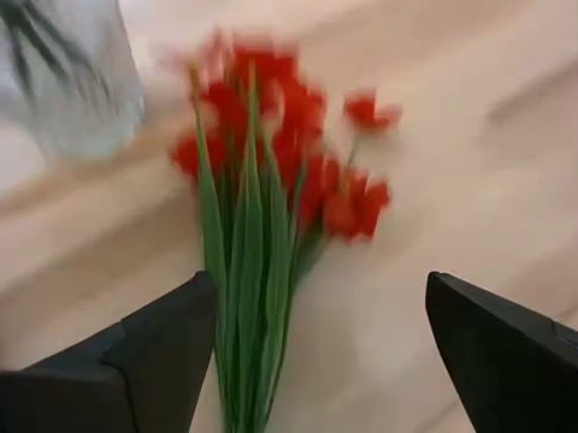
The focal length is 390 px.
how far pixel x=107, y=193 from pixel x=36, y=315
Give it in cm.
That's roughly 6.7 centimetres.
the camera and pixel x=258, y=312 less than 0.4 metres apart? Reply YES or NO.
YES.
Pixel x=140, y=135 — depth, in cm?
Looks like 20.9 centimetres.
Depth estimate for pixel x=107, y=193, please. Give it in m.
About 0.199 metres.
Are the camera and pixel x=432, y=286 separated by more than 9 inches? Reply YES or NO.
NO.
